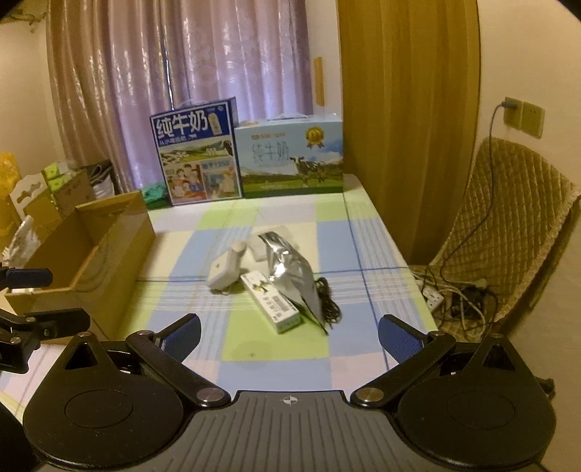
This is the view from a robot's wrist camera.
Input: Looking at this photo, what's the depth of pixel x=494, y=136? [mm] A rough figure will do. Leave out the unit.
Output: 629
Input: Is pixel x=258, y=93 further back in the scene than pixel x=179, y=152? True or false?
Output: true
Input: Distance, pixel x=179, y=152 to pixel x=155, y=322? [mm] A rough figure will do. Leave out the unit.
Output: 457
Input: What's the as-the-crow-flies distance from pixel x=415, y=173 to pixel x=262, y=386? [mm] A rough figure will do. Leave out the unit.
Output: 820
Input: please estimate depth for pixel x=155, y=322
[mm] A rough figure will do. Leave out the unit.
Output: 400
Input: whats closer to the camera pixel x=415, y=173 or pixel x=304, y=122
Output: pixel x=304, y=122
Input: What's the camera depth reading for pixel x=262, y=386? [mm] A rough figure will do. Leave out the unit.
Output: 306
